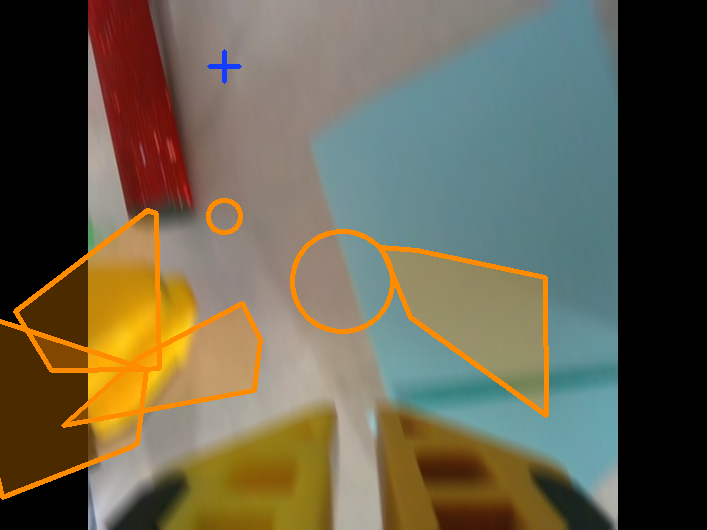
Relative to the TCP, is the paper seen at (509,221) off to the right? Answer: yes
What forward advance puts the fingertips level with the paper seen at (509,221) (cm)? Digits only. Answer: 6.2
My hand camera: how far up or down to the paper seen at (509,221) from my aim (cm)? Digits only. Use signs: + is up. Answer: 2.5
